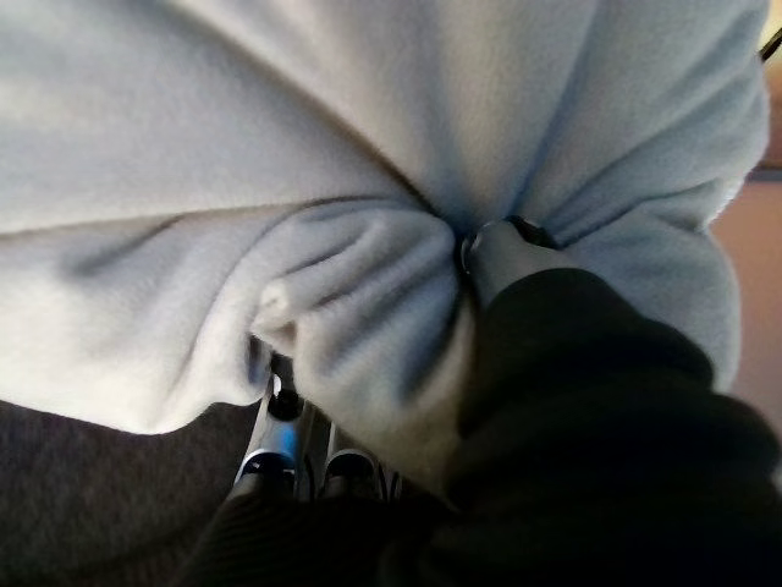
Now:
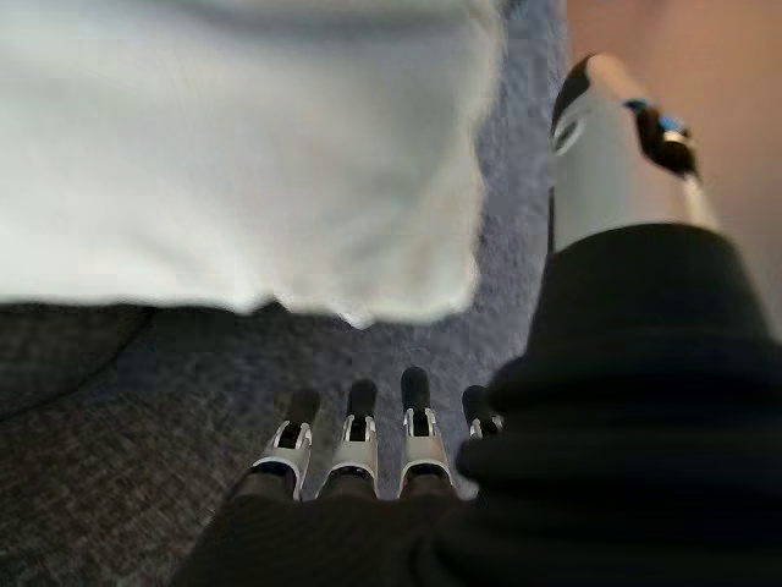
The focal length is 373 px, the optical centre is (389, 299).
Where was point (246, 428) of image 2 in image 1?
out of view
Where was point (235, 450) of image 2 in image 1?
out of view
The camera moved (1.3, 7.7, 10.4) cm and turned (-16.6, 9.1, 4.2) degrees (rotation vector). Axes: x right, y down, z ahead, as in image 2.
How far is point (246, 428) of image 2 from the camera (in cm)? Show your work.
Match in image 1: out of view, so can't triangulate
Estimated depth ≈ 31.4 cm
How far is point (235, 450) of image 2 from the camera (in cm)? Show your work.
Match in image 1: out of view, so can't triangulate
Estimated depth ≈ 30.0 cm
